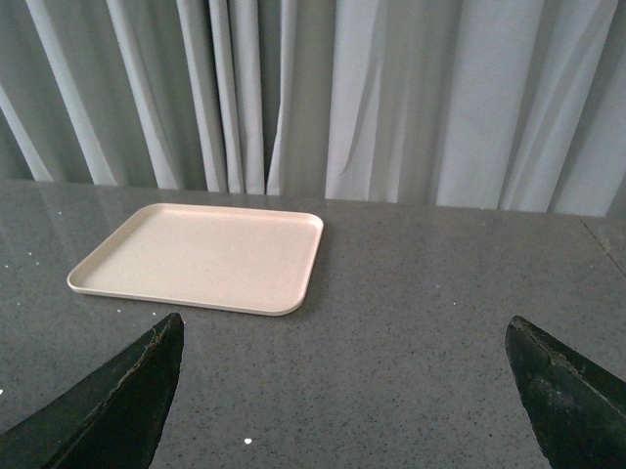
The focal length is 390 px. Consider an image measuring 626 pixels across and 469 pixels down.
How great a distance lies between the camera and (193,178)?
0.743m

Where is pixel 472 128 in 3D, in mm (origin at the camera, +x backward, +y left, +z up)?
(-571, -235, 163)

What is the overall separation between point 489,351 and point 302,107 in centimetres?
44.1

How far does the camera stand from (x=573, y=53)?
48.3cm

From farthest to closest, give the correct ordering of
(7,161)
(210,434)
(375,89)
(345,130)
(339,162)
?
(7,161), (339,162), (345,130), (375,89), (210,434)

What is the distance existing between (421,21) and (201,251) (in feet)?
1.413

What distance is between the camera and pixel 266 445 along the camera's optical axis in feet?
1.040

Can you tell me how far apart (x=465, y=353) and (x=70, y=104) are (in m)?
0.717

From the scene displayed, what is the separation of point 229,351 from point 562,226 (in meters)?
0.542

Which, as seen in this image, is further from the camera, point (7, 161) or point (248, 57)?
point (7, 161)

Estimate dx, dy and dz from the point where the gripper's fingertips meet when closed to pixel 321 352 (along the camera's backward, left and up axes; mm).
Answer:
(-297, 0, -93)

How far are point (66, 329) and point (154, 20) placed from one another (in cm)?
46.7

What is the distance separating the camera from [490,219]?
63.0 centimetres

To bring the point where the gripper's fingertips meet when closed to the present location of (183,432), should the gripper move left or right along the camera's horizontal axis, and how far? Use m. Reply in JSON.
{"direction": "left", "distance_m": 0.118}

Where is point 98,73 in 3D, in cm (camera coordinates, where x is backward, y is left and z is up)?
(-65.3, 36.4, 28.0)

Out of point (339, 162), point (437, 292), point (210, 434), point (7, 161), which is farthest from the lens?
point (7, 161)

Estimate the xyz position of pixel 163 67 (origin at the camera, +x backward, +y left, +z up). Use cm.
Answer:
(-63.0, 24.4, 28.0)

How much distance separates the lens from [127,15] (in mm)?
564

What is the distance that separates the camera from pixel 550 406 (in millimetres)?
83

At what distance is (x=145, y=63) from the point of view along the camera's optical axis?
606mm

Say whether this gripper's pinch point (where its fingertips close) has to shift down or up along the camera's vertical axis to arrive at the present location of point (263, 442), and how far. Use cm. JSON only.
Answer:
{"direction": "down", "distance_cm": 14.5}

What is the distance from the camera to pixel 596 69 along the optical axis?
49.6 cm

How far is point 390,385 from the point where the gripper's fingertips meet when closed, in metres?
0.294

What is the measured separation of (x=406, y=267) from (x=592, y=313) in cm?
21.6

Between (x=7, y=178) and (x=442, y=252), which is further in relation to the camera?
(x=7, y=178)

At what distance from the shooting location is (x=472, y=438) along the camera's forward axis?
0.319 metres
